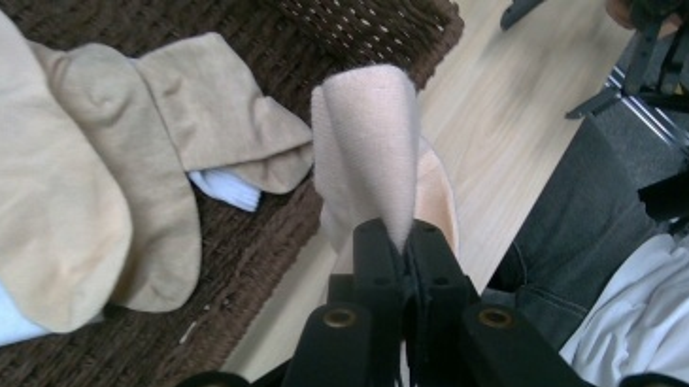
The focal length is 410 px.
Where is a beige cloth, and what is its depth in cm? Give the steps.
Pixel: (236, 133)
Endpoints: (153, 52), (288, 189)
Apparent span = √((288 - 153)² + (189 - 52)²) = 192 px
Real span ≈ 11.7 cm
Distance from the camera = focal length × real span / apparent span = 410 × 11.7 / 192 = 25.0 cm
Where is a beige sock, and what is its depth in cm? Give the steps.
Pixel: (97, 87)
Endpoints: (88, 45), (172, 308)
Apparent span = √((172 - 88)² + (308 - 45)²) = 276 px
Real span ≈ 16.5 cm
Distance from the camera = focal length × real span / apparent span = 410 × 16.5 / 276 = 24.5 cm
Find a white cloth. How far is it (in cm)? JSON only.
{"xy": [667, 325], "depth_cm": 37.7}
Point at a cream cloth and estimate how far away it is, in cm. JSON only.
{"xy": [380, 176], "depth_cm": 10.8}
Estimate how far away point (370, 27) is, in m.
0.251
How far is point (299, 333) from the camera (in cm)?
29.3
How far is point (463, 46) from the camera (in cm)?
35.3
